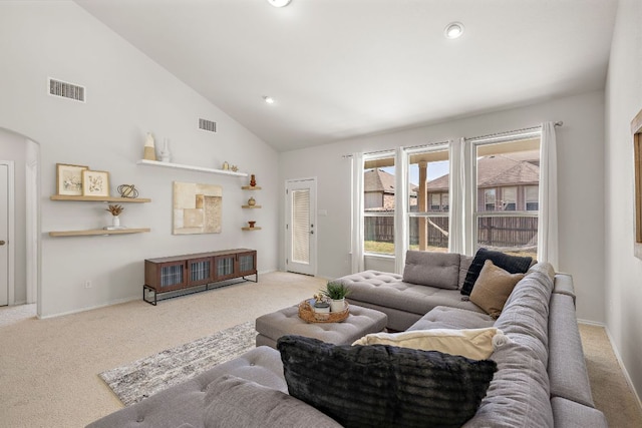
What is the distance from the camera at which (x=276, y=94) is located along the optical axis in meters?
4.58

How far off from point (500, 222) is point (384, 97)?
2232 mm

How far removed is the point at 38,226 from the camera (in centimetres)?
368

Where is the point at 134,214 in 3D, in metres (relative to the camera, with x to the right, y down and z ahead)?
(-2.67, 0.00, 4.41)

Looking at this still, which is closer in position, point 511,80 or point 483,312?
point 483,312

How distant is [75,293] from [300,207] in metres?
3.73

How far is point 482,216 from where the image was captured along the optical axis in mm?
4137

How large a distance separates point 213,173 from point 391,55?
3459 mm

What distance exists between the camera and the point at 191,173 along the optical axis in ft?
16.5

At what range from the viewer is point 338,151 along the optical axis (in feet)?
18.5

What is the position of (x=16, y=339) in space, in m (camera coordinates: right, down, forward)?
(-2.98, 1.23, 3.02)

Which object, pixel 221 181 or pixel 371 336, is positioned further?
pixel 221 181

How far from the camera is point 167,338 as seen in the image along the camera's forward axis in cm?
305

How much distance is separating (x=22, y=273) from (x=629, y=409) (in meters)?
6.50

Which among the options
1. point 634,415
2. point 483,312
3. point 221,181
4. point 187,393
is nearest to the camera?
point 187,393

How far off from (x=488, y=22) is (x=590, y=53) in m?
1.07

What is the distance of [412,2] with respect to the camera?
2.73 m

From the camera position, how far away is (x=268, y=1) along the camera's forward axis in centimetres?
305

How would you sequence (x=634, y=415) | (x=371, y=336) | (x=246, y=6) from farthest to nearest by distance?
(x=246, y=6) → (x=634, y=415) → (x=371, y=336)

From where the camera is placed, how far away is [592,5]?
2.48 meters

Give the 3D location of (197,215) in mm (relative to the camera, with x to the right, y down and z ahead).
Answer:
(-2056, 17, 5113)

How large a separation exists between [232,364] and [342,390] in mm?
1119

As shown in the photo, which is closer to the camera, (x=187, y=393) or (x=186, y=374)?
(x=187, y=393)
